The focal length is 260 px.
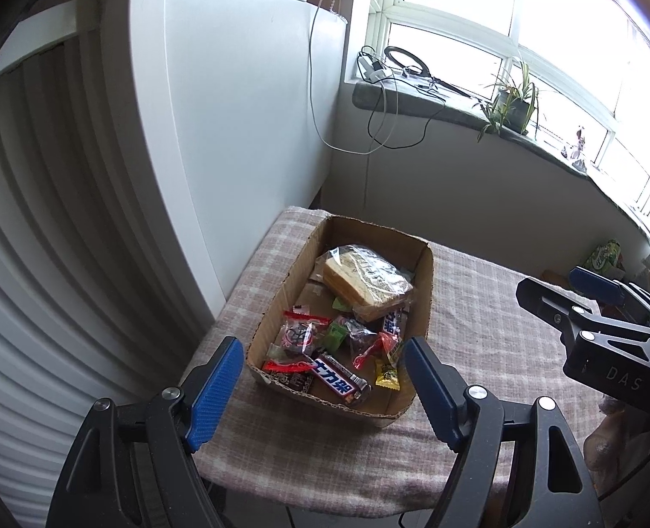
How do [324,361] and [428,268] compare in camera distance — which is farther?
[428,268]

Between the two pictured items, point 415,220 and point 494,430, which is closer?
point 494,430

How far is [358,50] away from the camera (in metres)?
0.67

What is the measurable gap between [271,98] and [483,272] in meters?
0.47

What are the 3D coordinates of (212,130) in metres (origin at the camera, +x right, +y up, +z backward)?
(-0.116, 0.139, -0.229)

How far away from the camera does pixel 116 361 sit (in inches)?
11.43

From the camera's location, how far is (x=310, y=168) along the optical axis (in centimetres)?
62.1

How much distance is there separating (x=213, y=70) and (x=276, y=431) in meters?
0.38

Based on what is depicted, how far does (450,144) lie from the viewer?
0.65 meters

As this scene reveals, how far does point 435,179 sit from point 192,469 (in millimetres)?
847

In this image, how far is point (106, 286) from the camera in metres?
0.26

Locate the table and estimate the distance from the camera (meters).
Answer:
[500,328], 0.349 meters

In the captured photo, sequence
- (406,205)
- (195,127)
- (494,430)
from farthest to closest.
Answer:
(406,205) > (195,127) > (494,430)

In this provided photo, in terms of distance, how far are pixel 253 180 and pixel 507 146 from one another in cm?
71.6

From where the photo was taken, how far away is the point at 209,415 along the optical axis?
2.83 inches

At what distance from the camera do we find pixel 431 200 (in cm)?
78.7

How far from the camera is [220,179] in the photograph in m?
0.28

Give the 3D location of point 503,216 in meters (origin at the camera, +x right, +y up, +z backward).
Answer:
(0.606, 0.165, -0.733)
